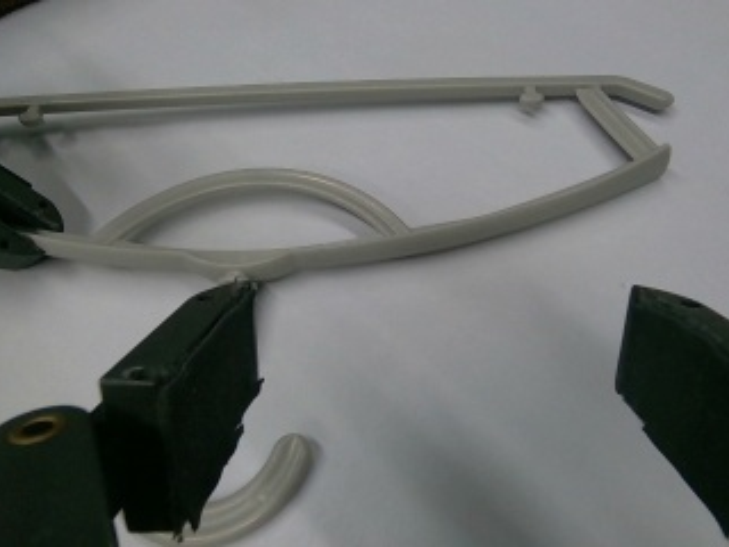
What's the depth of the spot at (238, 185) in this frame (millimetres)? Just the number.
218

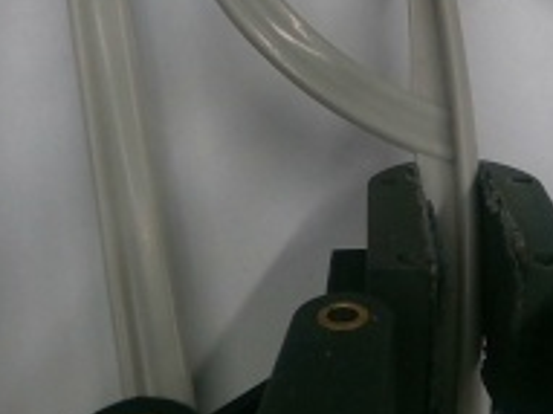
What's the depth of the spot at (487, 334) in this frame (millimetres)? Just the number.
81

